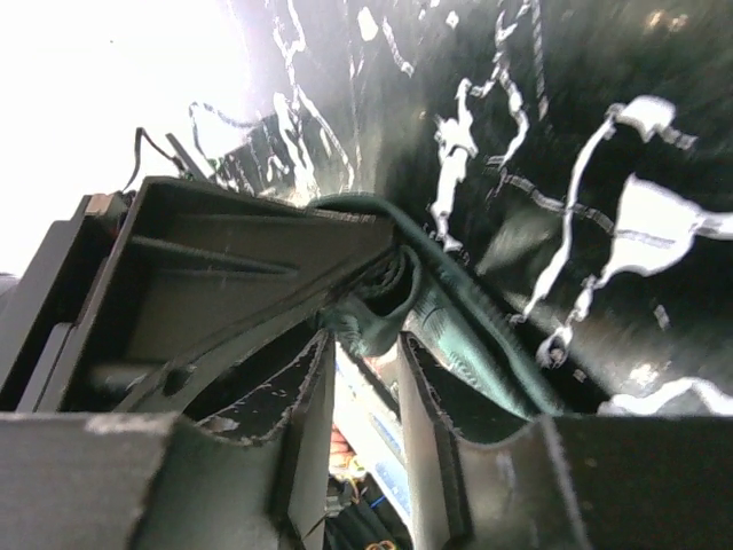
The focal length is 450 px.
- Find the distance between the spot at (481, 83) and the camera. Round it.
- 9 cm
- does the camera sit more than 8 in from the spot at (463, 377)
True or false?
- False
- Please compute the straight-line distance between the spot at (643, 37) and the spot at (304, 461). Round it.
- 8 cm
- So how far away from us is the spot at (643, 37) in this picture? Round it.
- 6 cm
